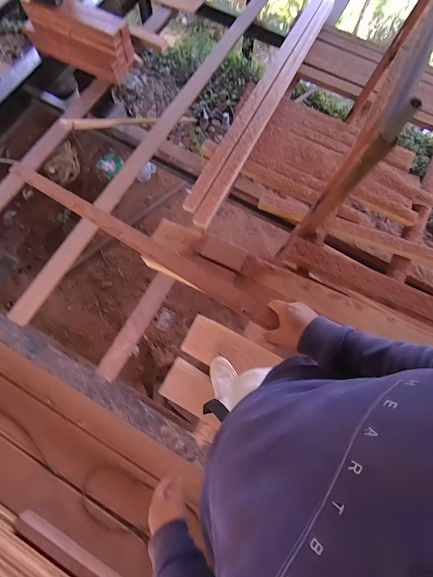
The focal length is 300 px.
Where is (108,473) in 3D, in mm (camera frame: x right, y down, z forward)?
(-480, 823, 1337)

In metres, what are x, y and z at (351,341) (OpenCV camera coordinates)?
(0.223, 0.087, 0.496)

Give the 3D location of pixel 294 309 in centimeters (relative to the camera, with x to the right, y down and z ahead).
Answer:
(14.2, 3.9, 54.8)

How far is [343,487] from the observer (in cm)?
21.8

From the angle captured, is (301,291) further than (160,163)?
No

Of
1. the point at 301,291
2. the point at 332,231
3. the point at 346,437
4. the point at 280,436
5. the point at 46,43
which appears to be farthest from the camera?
the point at 46,43

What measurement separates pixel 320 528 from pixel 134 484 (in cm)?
136.9

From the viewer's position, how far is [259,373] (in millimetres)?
716

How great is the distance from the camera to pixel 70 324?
2344mm

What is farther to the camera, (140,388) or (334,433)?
(140,388)

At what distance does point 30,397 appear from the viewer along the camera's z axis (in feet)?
4.600

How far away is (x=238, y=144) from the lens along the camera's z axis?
162.9cm

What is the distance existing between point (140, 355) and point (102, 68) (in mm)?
1916

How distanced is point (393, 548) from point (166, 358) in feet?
6.931

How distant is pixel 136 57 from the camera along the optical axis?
1942 millimetres

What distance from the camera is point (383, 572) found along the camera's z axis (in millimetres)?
169

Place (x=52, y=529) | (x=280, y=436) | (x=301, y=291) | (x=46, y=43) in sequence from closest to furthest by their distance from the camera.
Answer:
(x=280, y=436), (x=301, y=291), (x=52, y=529), (x=46, y=43)

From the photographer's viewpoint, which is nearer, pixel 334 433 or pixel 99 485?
pixel 334 433

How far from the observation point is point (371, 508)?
19.6cm

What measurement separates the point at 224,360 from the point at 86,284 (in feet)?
5.056

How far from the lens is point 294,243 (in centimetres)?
93.9

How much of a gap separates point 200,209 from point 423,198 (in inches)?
52.01

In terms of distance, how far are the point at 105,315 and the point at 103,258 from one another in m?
0.467
